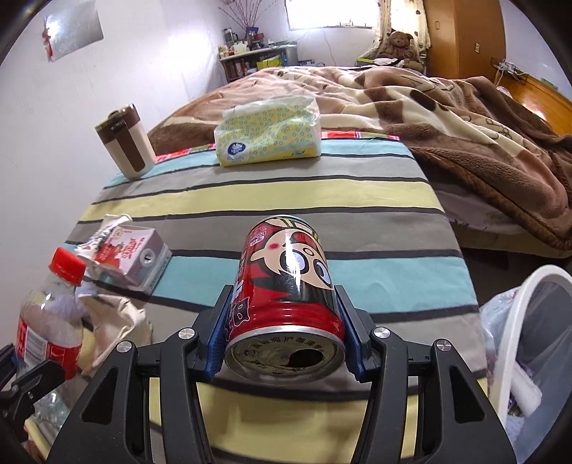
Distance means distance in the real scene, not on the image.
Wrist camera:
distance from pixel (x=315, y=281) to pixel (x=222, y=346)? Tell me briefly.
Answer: Roughly 47 millimetres.
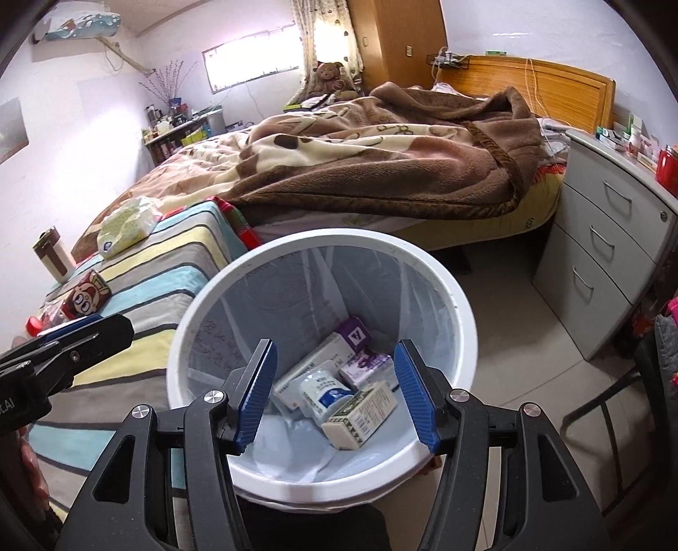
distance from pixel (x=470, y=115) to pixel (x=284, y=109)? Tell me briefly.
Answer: Roughly 1868 millimetres.
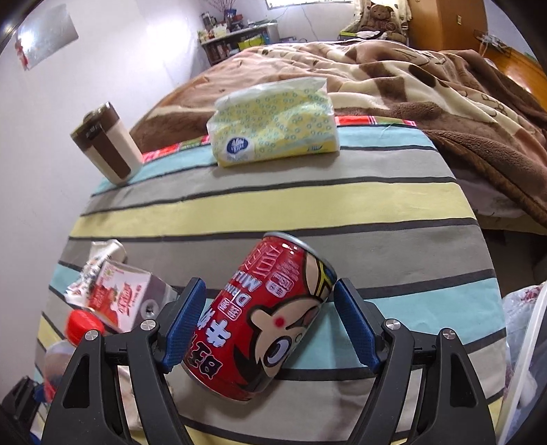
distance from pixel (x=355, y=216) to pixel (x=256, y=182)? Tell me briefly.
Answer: Roughly 100 millimetres.
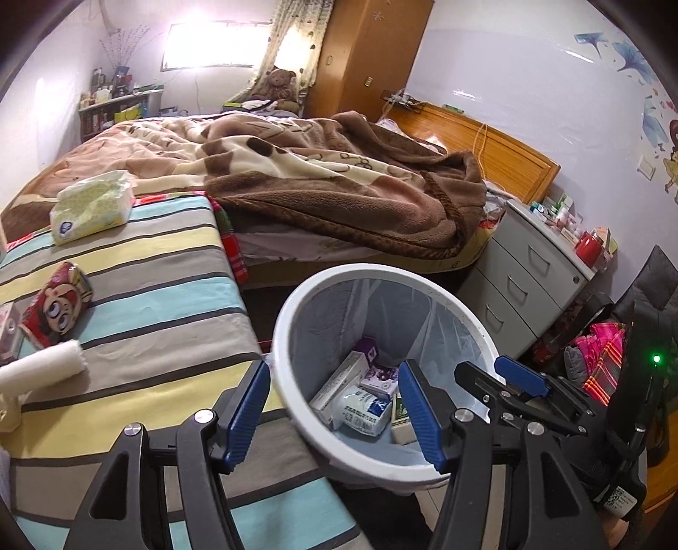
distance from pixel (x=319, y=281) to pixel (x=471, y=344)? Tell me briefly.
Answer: Roughly 193 millimetres.
